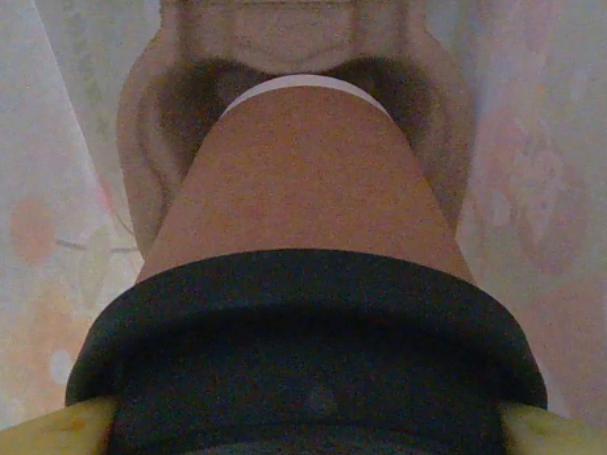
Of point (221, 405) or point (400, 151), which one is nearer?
point (221, 405)

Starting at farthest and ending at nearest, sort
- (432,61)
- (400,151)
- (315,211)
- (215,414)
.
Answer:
(432,61) → (400,151) → (315,211) → (215,414)

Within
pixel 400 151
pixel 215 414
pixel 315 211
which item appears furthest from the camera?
pixel 400 151

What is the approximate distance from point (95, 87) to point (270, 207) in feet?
0.415

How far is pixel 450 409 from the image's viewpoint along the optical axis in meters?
0.071

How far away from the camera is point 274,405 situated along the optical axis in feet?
0.212

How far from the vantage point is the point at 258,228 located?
0.086 metres

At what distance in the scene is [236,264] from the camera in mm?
75

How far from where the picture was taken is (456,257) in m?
0.100

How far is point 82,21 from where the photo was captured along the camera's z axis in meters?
0.175

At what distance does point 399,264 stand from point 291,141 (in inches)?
1.70

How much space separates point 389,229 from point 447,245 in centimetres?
1.7

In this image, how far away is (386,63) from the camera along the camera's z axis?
153mm

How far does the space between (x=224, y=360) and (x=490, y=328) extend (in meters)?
0.040

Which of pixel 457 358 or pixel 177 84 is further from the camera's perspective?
pixel 177 84

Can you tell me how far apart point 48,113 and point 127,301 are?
0.452 ft

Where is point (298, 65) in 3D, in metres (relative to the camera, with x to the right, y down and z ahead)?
(-0.002, -0.047, 0.150)

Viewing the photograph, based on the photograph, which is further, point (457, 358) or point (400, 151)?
point (400, 151)

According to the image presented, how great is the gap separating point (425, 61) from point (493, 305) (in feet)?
0.302

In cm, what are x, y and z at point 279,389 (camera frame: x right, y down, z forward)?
(-0.3, 2.1, 6.6)

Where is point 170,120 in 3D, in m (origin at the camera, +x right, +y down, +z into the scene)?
(-0.041, -0.033, 0.159)

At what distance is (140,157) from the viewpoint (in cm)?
16.3

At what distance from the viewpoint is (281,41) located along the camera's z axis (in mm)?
148
